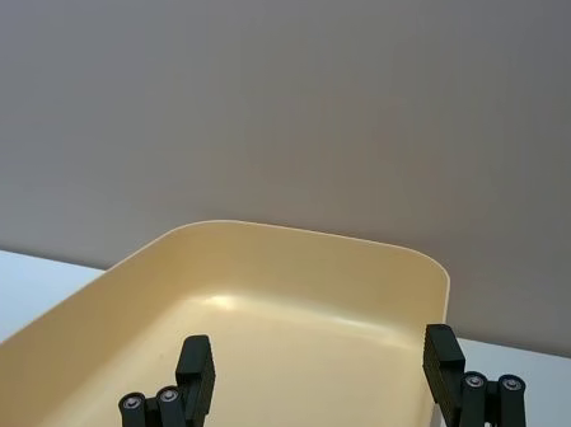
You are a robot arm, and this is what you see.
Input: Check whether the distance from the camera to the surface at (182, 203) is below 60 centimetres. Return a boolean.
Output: true
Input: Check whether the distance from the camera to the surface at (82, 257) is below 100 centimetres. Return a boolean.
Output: true
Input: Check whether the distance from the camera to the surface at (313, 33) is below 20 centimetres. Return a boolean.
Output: false
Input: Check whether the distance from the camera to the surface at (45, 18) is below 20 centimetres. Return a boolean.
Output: false
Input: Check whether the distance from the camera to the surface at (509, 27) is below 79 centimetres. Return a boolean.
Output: true
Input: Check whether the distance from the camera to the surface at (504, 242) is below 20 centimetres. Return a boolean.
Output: false
